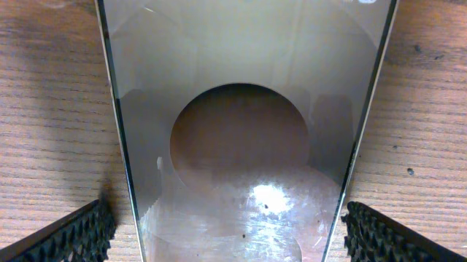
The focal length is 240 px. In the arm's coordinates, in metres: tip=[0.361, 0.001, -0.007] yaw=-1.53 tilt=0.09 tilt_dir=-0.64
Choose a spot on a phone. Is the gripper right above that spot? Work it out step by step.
Phone: pixel (244, 75)
Going straight down, the gripper lands at: (233, 214)
Offset right in the picture ≈ 0.003 m
Offset up in the picture ≈ 0.056 m
Picture right, in the arm's axes = (cos(yaw), sin(yaw)) = (cos(-1.53), sin(-1.53)) = (0.041, -0.999)
Picture up, in the arm's axes = (-sin(yaw), cos(yaw)) = (0.999, 0.041)
Move = offset right · picture right + offset up · picture up = 0.003 · (0.041, -0.999) + 0.056 · (0.999, 0.041) = (0.056, -0.001) m
Goal = tip + move = (0.361, 0.001) + (0.056, -0.001) = (0.417, 0.000) m
Length of the move = √(0.056² + (-0.001)²) = 0.056 m
Lined up (within 0.02 m)? 0.056 ≥ 0.02, so no
